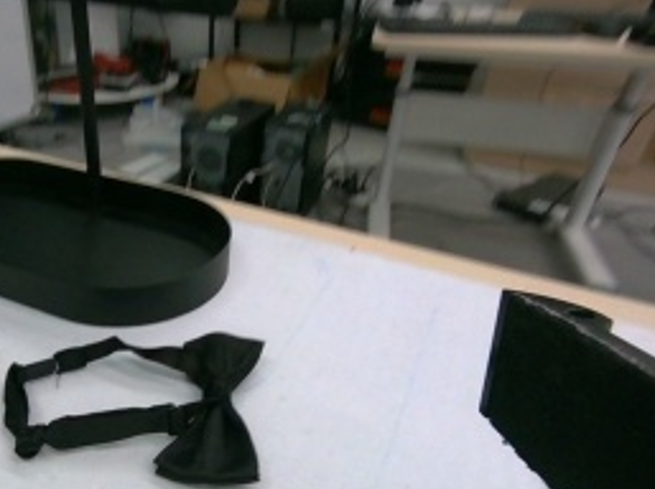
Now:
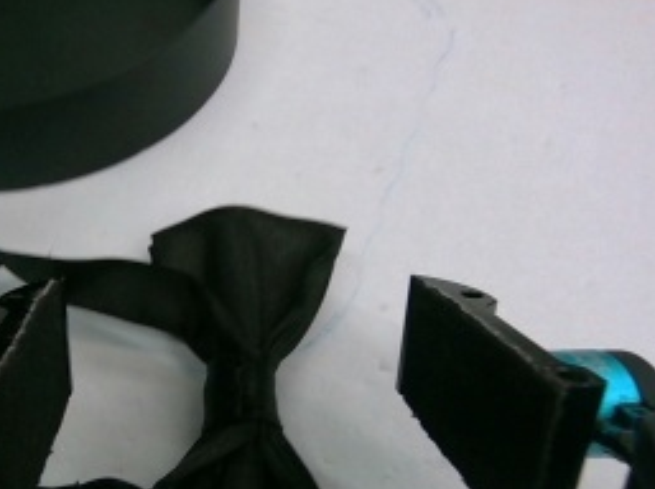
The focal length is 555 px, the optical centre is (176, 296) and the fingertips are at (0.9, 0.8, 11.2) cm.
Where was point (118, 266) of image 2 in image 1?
[169, 348]
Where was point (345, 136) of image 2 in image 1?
[274, 315]
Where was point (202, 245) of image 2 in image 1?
[204, 344]
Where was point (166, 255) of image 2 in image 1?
[189, 346]
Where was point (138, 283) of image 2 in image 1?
[177, 354]
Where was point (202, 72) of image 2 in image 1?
[209, 285]
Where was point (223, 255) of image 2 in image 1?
[211, 347]
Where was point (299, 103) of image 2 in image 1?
[255, 301]
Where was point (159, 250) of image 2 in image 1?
[186, 345]
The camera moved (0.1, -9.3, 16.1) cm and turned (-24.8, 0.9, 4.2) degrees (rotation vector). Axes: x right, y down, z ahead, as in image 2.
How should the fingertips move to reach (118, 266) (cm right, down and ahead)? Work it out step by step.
In image 1: (169, 348)
Lens distortion: small
Without the rotation = (169, 348) rotated by (24.8, -0.9, -4.2) degrees = (154, 101)
Shift in y = 101 − 266 = -165 px
Pixels from centre = 101 − 296 = -195 px
Depth = (focal length × move down − pixels from centre × move ahead) ÷ shift = (555 × (-9.3) − (-195) × 16.1) ÷ (-165) = (-5161.5 − (-3139.5)) ÷ (-165) = -2022 ÷ (-165) = 12.3 cm
Right of the camera = (x − centre x) × depth ÷ focal length = (118 − 176) × 12.3 ÷ 555 = -1.3 cm
Down from the camera = (y − centre y) × depth ÷ focal length = (266 − 296) × 12.3 ÷ 555 = -0.7 cm
Offset = (right, down, depth) − fingertips = (-1.3, -0.7, 12.3) − (0.9, 0.8, 11.2) = (-2.2, -1.5, 1.1) cm
Between the fingers? maybe
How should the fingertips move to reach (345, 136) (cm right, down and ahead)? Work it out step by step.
In image 1: (274, 315)
Lens distortion: small
Without the rotation = (274, 315) rotated by (24.8, -0.9, -4.2) degrees = (265, 55)
Shift in y = 55 − 136 = -81 px
Pixels from centre = 55 − 296 = -241 px
Depth = (focal length × move down − pixels from centre × move ahead) ÷ shift = (555 × (-9.3) − (-241) × 16.1) ÷ (-81) = (-5161.5 − (-3880.1)) ÷ (-81) = -1281.4 ÷ (-81) = 15.8 cm
Right of the camera = (x − centre x) × depth ÷ focal length = (345 − 176) × 15.8 ÷ 555 = 4.8 cm
Down from the camera = (y − centre y) × depth ÷ focal length = (136 − 296) × 15.8 ÷ 555 = -4.6 cm
Offset = (right, down, depth) − fingertips = (4.8, -4.6, 15.8) − (0.9, 0.8, 11.2) = (3.9, -5.4, 4.6) cm
Between the fingers? no
